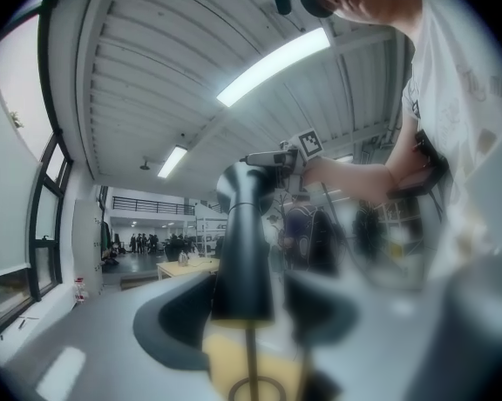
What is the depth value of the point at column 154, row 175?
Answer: 3.03 m
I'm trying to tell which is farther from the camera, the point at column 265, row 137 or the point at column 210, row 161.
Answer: the point at column 210, row 161
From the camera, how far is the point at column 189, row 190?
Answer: 4.30 m
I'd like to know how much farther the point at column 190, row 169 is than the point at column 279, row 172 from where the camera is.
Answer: 2.78 m
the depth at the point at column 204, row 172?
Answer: 3.38 m
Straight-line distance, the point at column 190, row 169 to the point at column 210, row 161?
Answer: 0.62 m
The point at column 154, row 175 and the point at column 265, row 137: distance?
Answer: 2.98 m
